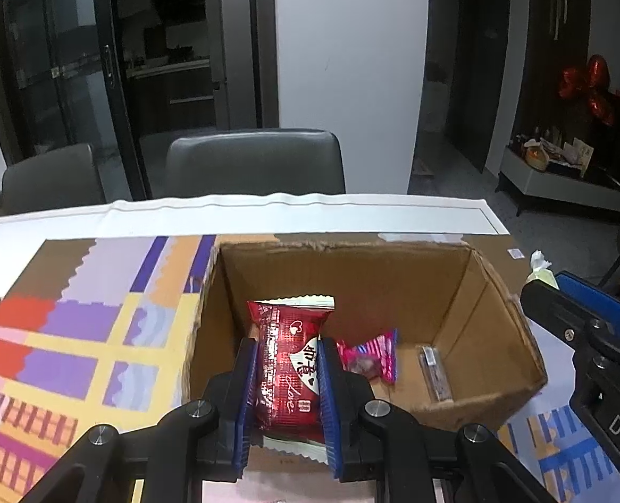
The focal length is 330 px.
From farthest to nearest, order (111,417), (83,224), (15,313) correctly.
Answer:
(83,224) → (15,313) → (111,417)

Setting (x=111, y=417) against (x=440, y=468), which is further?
(x=111, y=417)

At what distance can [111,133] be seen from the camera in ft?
4.376

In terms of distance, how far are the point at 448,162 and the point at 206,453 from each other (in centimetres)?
301.9

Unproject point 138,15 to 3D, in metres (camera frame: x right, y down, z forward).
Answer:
(-1.746, -2.545, 2.440)

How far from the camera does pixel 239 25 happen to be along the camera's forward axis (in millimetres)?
1102

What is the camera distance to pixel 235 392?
0.263 feet

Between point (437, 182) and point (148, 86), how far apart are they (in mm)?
2853

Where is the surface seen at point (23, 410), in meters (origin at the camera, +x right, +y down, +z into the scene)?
(-0.346, 0.192, 0.246)

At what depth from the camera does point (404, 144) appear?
134.2 cm

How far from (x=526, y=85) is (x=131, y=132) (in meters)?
2.526

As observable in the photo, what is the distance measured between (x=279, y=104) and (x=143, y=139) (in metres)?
2.384

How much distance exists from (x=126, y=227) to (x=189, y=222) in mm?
131

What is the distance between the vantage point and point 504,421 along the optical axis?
0.612 ft

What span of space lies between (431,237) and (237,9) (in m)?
1.208

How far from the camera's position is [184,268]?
0.462 metres

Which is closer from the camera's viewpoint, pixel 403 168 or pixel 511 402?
pixel 511 402

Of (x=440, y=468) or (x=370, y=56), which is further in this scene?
(x=370, y=56)

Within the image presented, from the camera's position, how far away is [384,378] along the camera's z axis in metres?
0.305

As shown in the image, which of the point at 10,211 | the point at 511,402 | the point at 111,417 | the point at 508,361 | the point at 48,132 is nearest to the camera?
the point at 511,402

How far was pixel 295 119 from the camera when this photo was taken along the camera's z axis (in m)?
1.262

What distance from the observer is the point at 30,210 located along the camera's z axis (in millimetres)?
649

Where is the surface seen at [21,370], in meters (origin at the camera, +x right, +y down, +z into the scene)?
(-0.385, 0.157, 0.288)
